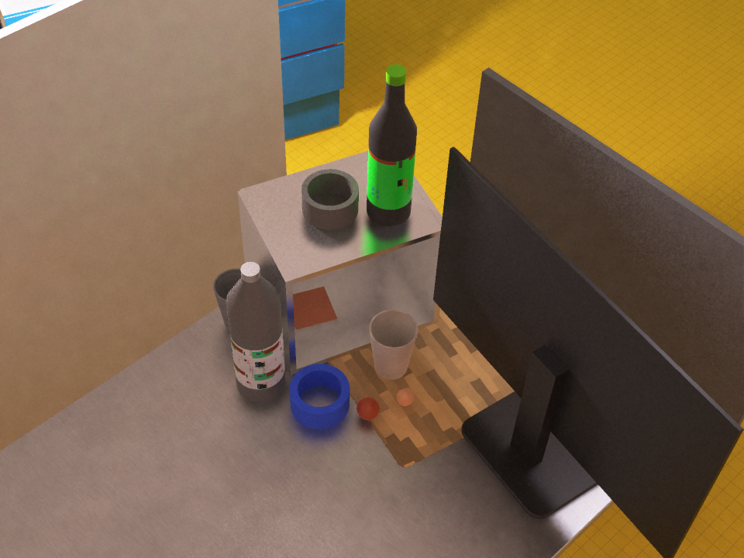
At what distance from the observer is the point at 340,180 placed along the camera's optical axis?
1.832 m

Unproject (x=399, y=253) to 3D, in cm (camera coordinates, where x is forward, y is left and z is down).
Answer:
(206.3, -5.3, -5.0)

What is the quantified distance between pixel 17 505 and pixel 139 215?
2.312 ft

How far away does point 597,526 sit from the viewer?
2423 mm

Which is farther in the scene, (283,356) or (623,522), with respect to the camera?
(623,522)

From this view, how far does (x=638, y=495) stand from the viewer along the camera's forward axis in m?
1.598

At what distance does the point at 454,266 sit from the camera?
1791 mm

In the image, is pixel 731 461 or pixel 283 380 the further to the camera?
pixel 731 461

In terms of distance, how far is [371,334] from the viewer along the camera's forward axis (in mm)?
1855

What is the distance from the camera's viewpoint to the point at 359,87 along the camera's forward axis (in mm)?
3364

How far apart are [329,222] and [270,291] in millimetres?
163

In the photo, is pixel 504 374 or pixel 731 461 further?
pixel 731 461

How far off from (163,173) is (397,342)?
642mm

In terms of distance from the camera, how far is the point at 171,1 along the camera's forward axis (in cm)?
195.6

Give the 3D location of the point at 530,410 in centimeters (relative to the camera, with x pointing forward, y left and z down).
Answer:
(172.0, -25.3, 21.0)

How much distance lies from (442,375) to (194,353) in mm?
450

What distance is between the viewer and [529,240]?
155.3 centimetres

